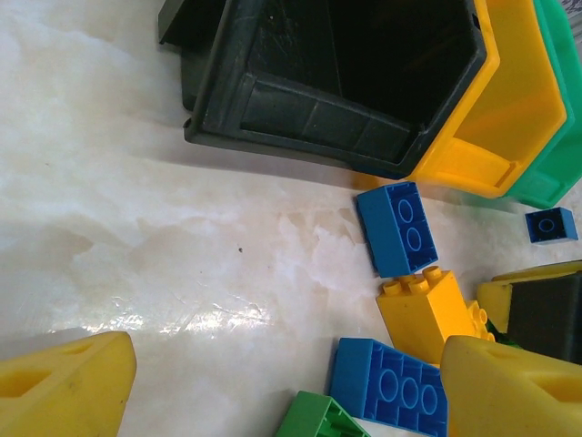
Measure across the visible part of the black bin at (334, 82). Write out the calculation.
Physical span ≈ 12.5 cm
Edges: (183, 89), (466, 89)
Apparent span = 466 - 183 = 283 px
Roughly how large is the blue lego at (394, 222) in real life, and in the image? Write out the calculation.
Physical span ≈ 4.6 cm
Edges: (383, 186), (410, 273)
Apparent span = √((410 - 383)² + (273 - 186)²) = 91 px
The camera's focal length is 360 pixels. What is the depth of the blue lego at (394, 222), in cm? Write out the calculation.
Distance from the camera = focal length × physical span / apparent span = 360 × 4.6 / 91 = 18.2 cm
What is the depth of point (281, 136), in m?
0.134
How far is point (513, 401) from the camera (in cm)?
6.6
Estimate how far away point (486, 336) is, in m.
0.219
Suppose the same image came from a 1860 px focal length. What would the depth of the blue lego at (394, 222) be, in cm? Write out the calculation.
Distance from the camera = focal length × physical span / apparent span = 1860 × 4.6 / 91 = 94.0 cm
